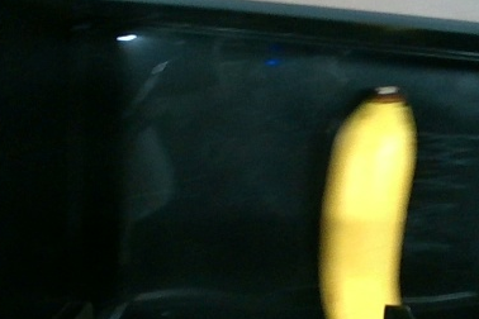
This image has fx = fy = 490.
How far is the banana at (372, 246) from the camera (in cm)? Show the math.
Actual size: about 4.0 cm
Opposite edges: (321, 242), (401, 249)
Size in pixels = sqrt((401 - 321)^2 + (249 - 242)^2) = 80 px
Distance from the camera = focal length * actual size / size in pixels = 490 * 4.0 / 80 = 24.5 cm
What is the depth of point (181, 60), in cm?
25.9
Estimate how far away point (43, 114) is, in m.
0.234
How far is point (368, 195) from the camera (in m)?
0.233
